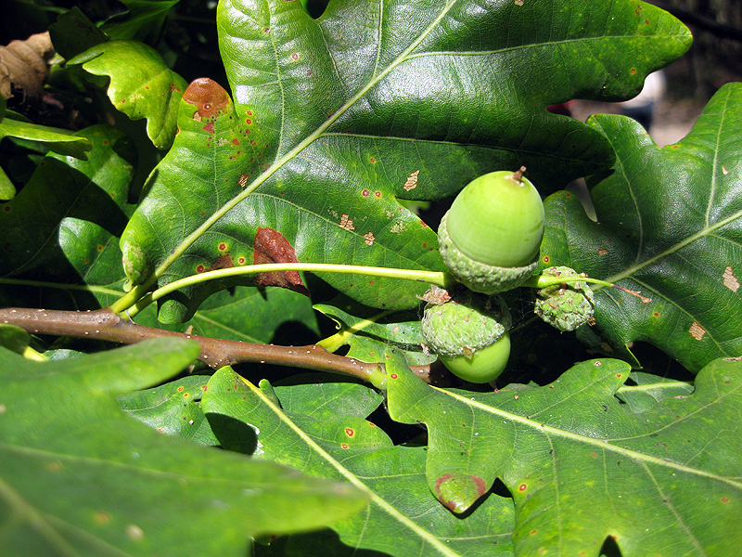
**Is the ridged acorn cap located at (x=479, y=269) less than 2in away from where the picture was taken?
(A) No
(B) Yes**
(A) No

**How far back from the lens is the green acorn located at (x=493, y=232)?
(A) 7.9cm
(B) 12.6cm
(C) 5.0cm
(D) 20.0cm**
(B) 12.6cm

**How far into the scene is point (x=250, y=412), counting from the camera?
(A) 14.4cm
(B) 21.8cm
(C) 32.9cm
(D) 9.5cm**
(A) 14.4cm

